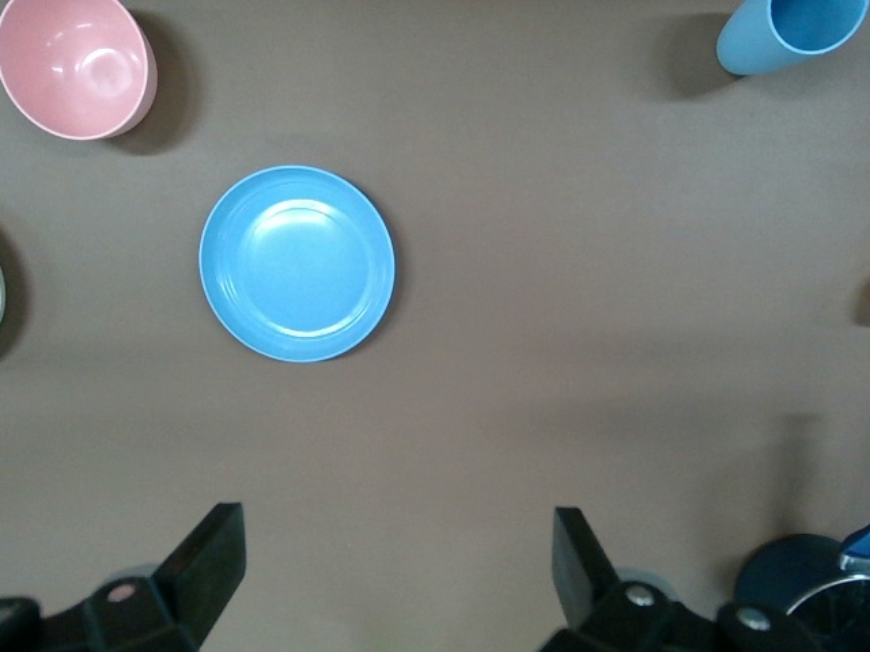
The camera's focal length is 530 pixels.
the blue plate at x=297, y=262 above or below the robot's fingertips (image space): above
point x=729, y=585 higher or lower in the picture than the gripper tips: lower
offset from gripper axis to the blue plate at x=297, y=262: 13.3 centimetres to the left, 8.3 centimetres up
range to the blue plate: 55.0 centimetres
